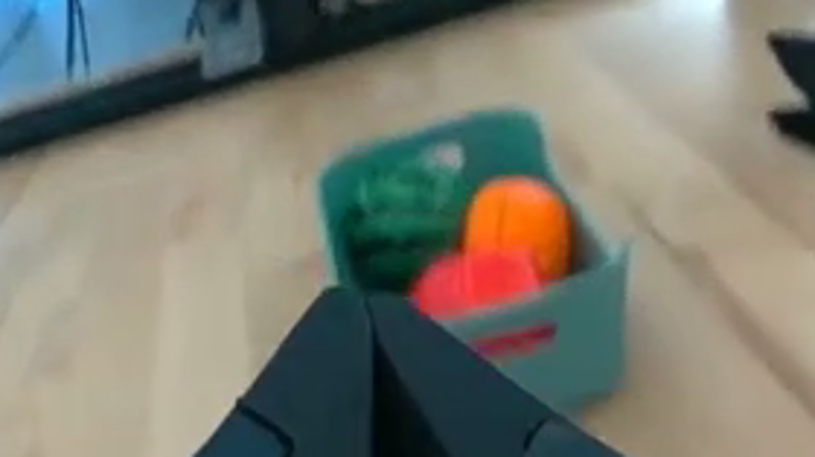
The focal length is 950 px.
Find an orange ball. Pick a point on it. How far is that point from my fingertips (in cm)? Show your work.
Where the fingertips would meet: pixel (374, 342), depth ≈ 11.0 cm
Orange ball: pixel (522, 211), depth ≈ 37.5 cm
Forward = object depth - fingertip depth = 37.5 - 11.0 = 26.5 cm
Right of the fingertips ≈ 8.4 cm
Down from the fingertips ≈ -0.6 cm
Total distance = sqrt(forward^2 + right^2 + down^2) = sqrt(26.5^2 + 8.4^2 + (-0.6)^2) = 27.8 cm
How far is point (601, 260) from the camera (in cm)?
35.6
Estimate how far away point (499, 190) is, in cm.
38.7
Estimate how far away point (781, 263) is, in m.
0.374
